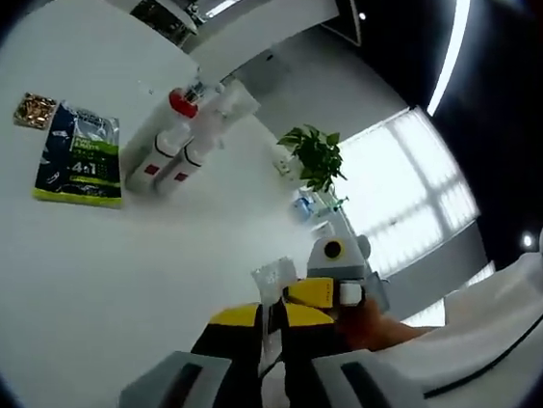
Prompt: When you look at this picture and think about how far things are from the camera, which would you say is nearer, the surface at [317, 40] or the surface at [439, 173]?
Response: surface at [439, 173]

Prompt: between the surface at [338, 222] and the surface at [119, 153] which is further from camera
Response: surface at [338, 222]

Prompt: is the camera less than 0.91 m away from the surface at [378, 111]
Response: no

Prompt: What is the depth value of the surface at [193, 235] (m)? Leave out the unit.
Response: 0.29

